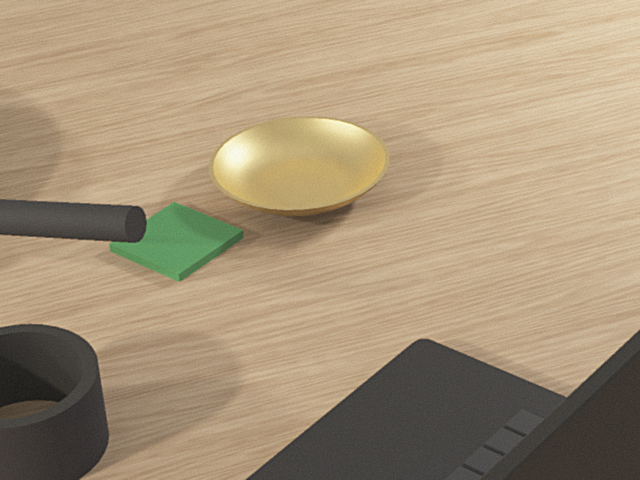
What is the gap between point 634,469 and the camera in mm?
754

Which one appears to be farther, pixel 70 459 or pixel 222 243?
pixel 222 243

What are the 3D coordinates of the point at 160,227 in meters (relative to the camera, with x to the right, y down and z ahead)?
(-0.102, -0.008, 1.158)

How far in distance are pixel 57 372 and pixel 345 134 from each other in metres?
0.305

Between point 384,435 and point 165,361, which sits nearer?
point 384,435

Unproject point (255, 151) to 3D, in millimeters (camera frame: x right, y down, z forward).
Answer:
(-43, -59, 1222)

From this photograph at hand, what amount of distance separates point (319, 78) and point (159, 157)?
5.89 inches

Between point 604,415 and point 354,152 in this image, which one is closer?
point 604,415

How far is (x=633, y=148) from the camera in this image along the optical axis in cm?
121.9

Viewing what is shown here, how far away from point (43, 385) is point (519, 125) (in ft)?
1.335

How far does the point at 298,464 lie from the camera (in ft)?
3.112

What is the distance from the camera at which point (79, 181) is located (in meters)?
1.223

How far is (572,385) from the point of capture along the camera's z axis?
1010 millimetres

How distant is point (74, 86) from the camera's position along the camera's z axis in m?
1.337

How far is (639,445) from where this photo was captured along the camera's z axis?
2.449 ft

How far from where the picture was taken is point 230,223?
1169 mm

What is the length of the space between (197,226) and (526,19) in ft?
1.197

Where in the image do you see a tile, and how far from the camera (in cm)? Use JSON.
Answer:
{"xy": [179, 242], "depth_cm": 114.3}
